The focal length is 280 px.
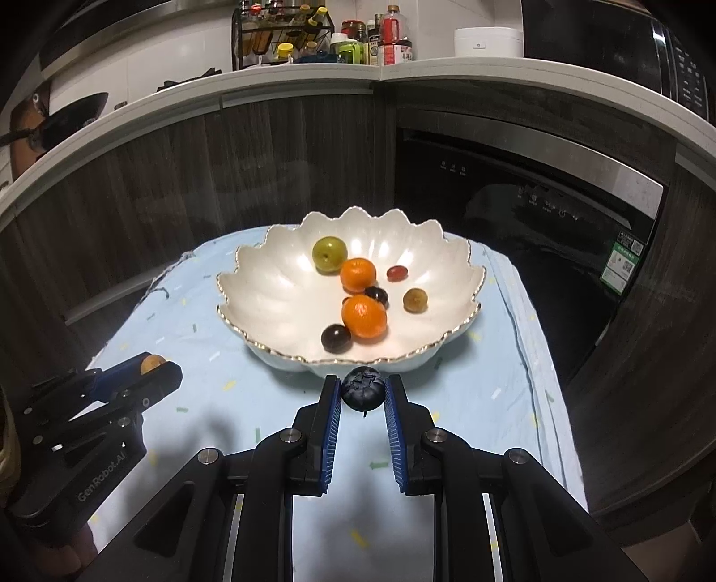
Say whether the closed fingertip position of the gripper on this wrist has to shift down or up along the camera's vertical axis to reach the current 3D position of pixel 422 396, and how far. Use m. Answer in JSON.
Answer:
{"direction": "down", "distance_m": 0.042}

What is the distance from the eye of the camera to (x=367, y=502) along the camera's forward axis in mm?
164

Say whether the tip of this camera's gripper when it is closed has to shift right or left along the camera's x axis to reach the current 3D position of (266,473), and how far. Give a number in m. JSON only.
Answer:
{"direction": "left", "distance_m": 0.025}

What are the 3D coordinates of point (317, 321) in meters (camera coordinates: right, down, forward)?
(-0.048, 0.014, 0.305)

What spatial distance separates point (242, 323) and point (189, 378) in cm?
9.2

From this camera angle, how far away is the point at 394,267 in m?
0.349

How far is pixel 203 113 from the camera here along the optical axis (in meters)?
0.386

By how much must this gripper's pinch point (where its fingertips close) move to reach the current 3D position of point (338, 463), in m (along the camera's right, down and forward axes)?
(-0.019, 0.083, 0.060)

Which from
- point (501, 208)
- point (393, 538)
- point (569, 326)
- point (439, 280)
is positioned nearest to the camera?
point (393, 538)

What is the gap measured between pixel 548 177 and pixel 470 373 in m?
0.330

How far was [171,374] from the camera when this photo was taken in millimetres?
141

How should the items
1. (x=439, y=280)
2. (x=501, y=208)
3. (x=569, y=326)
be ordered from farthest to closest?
(x=501, y=208)
(x=569, y=326)
(x=439, y=280)

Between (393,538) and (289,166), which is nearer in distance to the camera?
(393,538)

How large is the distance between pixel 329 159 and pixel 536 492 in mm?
692

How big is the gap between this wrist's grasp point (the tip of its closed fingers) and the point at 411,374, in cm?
13.4

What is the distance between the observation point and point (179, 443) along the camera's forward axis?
190 millimetres

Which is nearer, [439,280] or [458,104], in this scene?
[439,280]

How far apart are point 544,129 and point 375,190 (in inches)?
19.43

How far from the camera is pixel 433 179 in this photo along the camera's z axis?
0.546m

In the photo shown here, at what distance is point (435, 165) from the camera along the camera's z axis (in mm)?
523

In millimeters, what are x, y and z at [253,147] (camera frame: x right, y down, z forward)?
(-232, -348, 490)

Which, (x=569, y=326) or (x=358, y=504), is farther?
(x=569, y=326)

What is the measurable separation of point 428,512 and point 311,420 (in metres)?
0.144

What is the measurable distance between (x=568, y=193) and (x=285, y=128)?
0.560m

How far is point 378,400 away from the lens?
0.109 m

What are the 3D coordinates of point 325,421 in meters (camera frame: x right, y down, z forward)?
(-0.012, 0.036, 0.082)

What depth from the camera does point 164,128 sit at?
357mm
